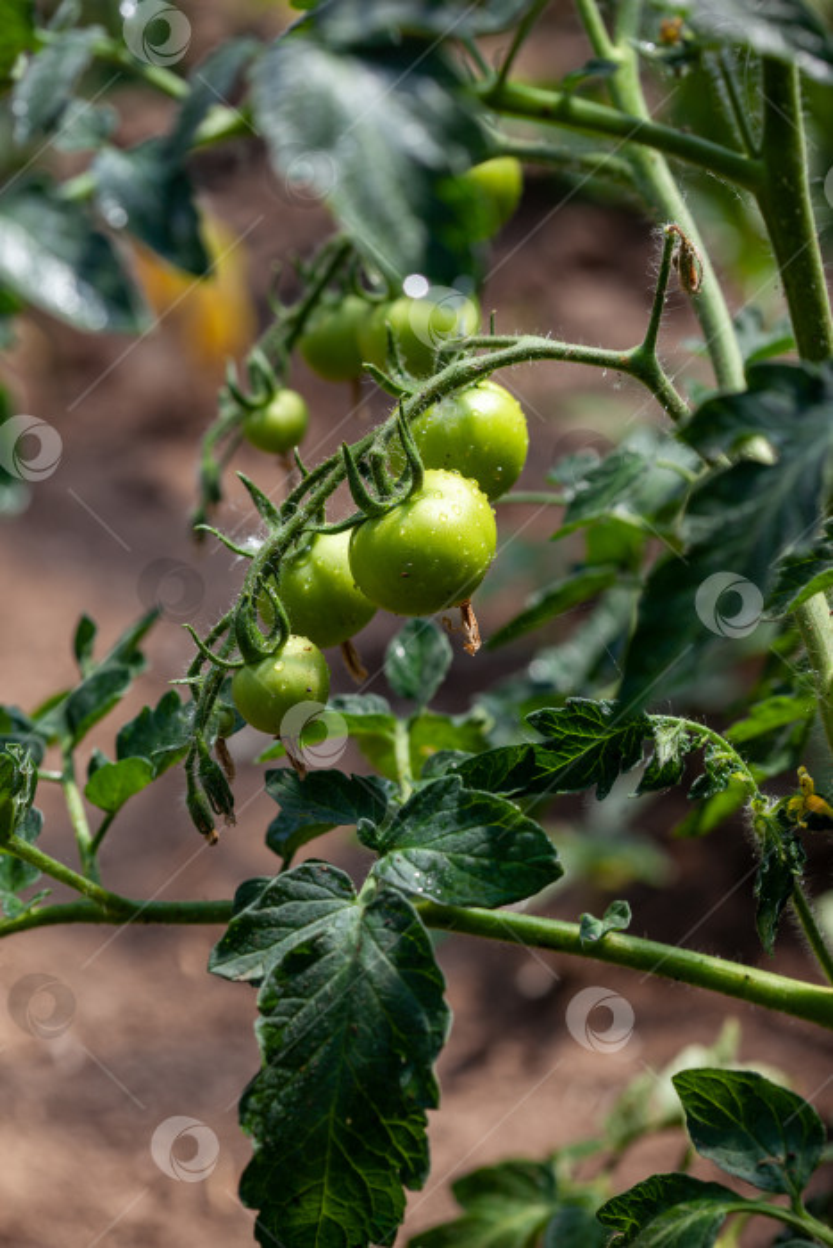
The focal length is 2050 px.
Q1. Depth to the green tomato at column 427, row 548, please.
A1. ~52.0 cm

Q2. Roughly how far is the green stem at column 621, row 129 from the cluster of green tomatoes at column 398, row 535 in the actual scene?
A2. ~18.5 cm

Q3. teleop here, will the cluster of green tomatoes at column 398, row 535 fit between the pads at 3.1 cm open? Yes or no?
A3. no

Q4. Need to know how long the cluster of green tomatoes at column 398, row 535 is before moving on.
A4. ~16.3 cm

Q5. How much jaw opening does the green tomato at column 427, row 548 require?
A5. ~3.9 cm

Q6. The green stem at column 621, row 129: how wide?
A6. ~0.7 cm

